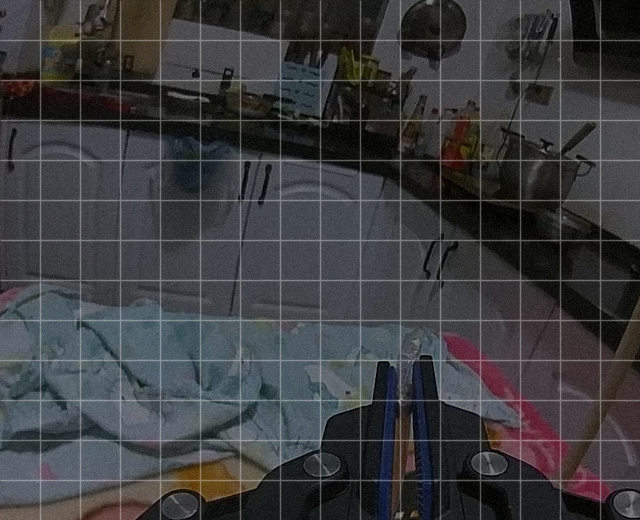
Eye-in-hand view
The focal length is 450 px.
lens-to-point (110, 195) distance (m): 1.26
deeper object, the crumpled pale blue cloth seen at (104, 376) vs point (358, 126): point (358, 126)
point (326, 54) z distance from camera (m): 1.76
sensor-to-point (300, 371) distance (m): 0.54
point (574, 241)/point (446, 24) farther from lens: point (446, 24)
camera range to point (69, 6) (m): 1.40
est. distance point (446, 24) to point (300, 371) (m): 1.75
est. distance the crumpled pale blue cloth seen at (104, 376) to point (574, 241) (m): 0.94
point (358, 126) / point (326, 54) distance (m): 0.35
